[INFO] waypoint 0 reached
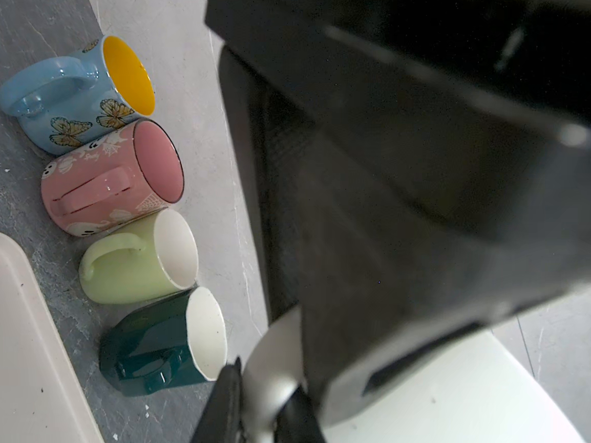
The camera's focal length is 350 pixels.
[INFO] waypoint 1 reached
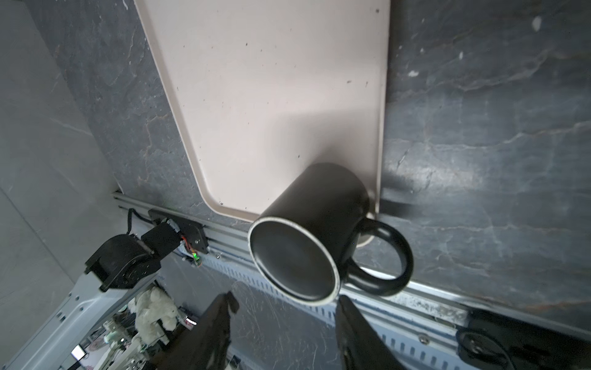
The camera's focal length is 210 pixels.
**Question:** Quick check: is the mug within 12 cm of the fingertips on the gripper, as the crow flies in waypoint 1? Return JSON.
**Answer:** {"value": true}

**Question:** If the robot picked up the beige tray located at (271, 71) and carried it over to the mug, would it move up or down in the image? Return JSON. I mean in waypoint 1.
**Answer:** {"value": "down"}

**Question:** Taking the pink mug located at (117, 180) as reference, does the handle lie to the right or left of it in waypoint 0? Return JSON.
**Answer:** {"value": "left"}

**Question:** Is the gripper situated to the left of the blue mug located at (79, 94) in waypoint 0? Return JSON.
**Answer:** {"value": false}

